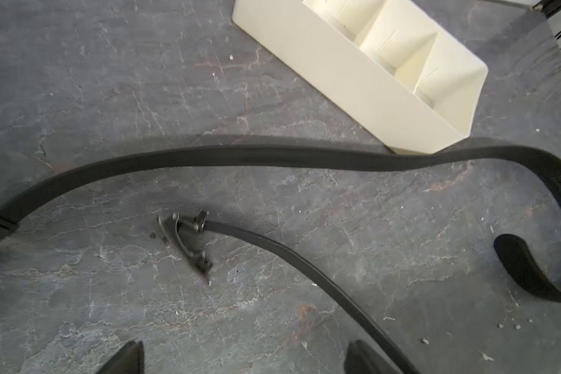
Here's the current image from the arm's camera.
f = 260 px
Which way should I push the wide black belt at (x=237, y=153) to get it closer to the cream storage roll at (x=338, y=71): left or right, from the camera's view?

right

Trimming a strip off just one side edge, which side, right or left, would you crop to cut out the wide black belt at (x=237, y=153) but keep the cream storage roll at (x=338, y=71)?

left

